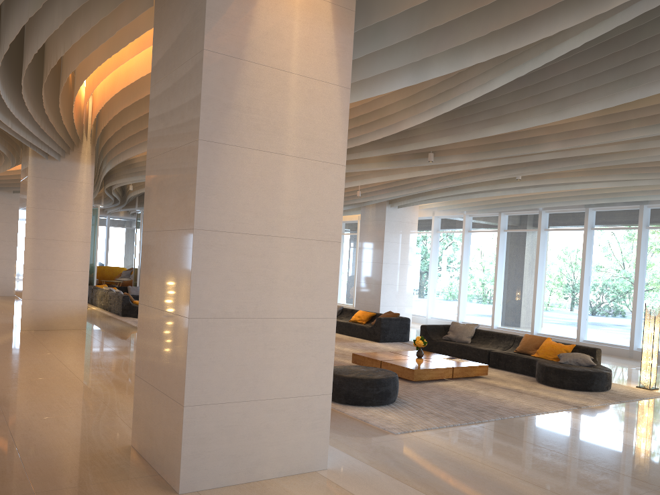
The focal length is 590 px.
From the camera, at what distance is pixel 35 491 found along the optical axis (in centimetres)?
406

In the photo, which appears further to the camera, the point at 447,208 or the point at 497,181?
the point at 447,208

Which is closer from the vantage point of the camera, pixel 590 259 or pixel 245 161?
pixel 245 161

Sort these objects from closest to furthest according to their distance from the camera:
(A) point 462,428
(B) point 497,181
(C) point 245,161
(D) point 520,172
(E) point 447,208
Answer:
(C) point 245,161
(A) point 462,428
(D) point 520,172
(B) point 497,181
(E) point 447,208

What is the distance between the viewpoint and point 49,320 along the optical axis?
12484mm

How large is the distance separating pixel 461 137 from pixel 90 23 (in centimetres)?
477

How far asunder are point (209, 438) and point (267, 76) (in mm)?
2689

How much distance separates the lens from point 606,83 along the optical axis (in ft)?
20.1

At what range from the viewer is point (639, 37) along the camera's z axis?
5316 millimetres

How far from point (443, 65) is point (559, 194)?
9622 millimetres

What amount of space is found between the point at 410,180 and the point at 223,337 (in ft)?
32.0

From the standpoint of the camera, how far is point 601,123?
24.6 feet

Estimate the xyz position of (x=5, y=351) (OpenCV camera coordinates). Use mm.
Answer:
(-5209, 1670, 9633)

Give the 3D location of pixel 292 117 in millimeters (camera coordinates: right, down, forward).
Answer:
(-284, -991, 4629)

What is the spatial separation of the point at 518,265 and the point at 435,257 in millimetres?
3318

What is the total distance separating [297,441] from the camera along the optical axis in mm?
4662

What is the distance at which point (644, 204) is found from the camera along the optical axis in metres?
13.3

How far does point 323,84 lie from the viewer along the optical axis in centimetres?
478

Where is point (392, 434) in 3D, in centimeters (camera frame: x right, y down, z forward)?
(63, 191, 597)

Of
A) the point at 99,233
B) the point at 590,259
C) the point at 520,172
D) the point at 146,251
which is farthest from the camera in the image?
the point at 99,233

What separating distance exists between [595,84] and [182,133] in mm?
4194

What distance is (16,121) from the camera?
9.72m
